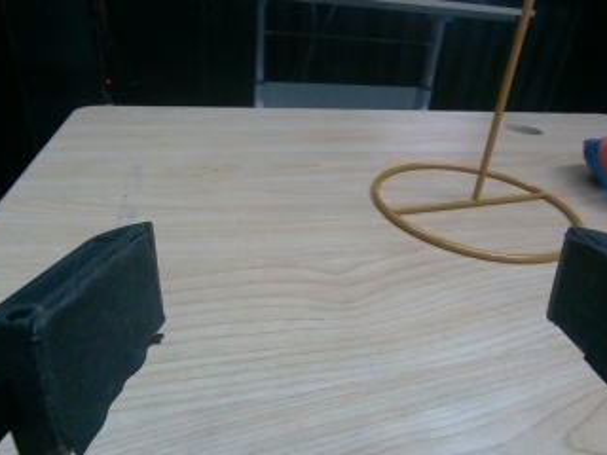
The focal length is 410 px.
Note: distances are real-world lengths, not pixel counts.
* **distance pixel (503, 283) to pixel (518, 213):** 11 centimeters
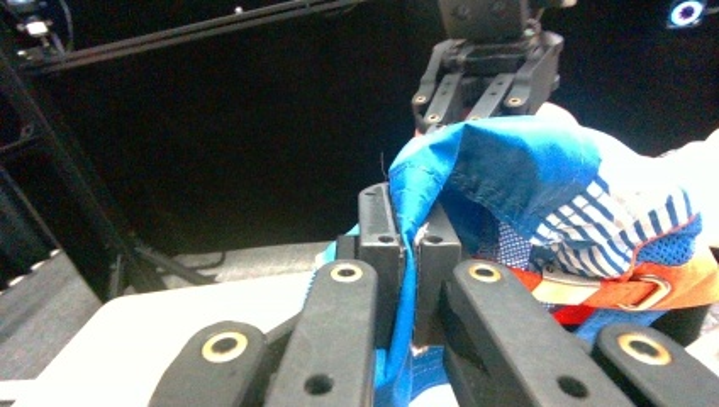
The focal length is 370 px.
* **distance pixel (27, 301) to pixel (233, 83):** 160 centimeters
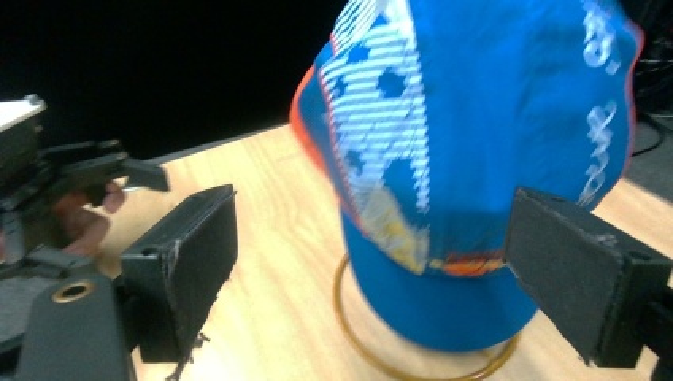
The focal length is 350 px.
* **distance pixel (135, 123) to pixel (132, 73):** 19 centimeters
